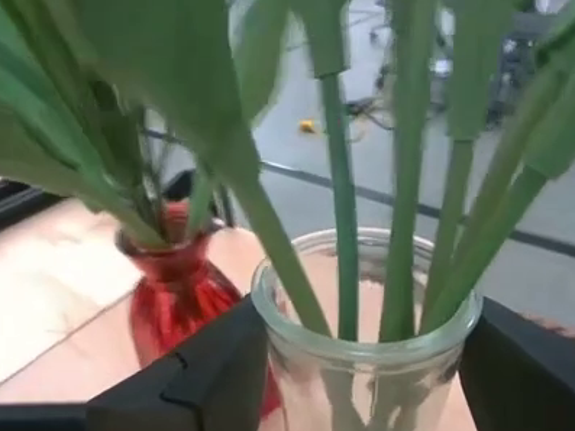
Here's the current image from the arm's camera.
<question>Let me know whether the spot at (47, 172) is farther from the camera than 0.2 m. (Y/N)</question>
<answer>N.</answer>
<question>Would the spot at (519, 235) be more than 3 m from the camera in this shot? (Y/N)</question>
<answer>N.</answer>
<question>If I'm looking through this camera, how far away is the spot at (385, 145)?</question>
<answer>2.528 m.</answer>
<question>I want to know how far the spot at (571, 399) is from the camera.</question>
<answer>0.060 m.</answer>
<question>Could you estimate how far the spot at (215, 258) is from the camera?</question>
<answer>0.345 m.</answer>
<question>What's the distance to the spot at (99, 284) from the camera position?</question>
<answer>0.407 m.</answer>
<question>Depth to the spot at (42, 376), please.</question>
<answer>0.267 m.</answer>
